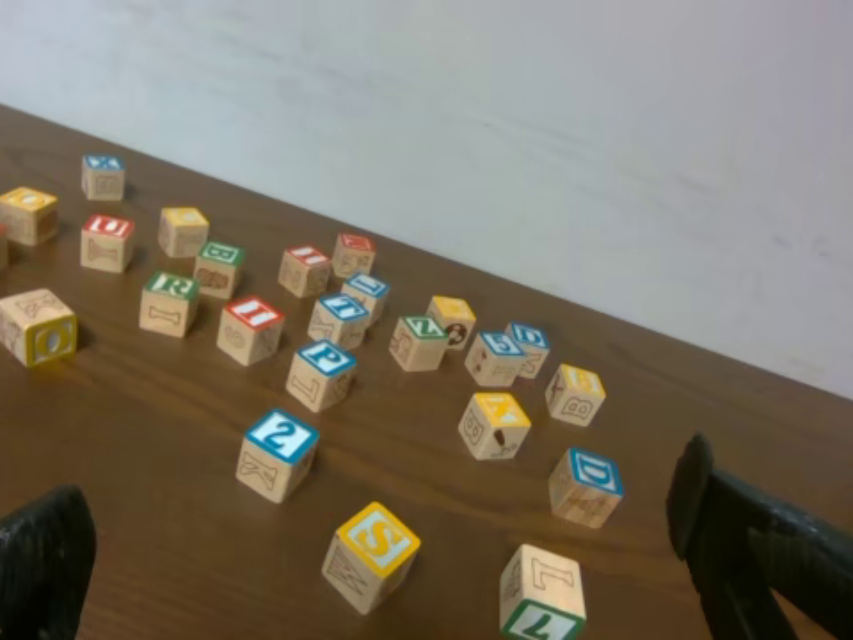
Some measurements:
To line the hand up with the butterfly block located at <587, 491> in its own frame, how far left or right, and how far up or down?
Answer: 12.3 centimetres right, 15.8 centimetres down
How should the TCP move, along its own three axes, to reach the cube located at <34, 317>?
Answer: 18.8 centimetres left, 6.0 centimetres down, 21.5 centimetres forward
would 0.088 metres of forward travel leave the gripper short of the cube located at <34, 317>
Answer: yes
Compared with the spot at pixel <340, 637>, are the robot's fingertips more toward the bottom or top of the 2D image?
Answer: top
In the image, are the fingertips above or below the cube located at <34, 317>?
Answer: below
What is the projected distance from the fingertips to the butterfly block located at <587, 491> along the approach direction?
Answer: 18.9 centimetres
